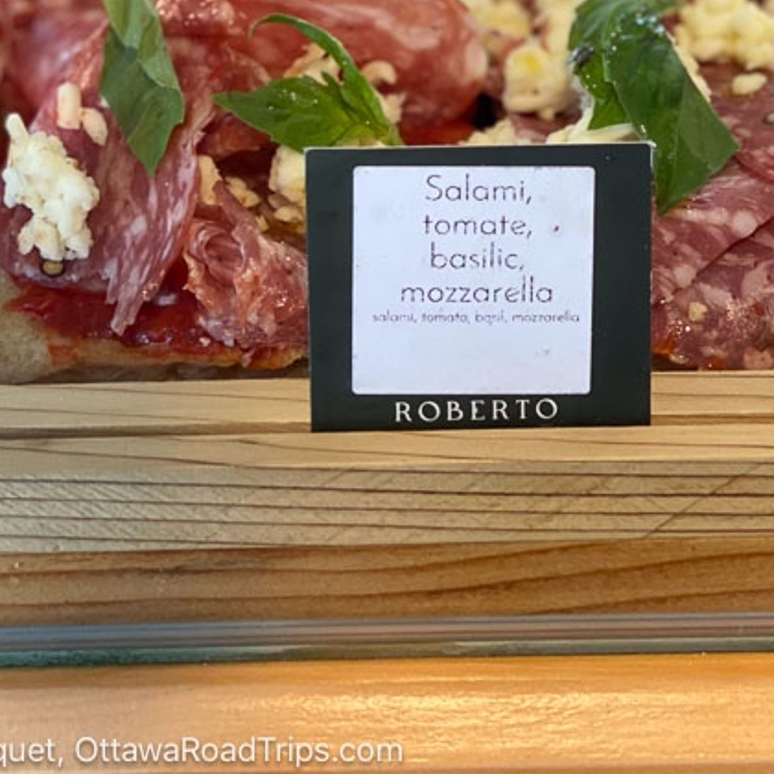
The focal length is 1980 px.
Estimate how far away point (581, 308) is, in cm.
46.9
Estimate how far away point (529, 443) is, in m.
0.468
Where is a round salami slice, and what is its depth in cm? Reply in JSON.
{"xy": [360, 24], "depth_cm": 53.0}
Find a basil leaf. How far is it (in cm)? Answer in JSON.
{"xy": [139, 61], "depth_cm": 49.2}
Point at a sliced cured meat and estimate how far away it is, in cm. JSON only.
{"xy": [117, 172], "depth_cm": 50.1}
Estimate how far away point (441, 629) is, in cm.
50.2
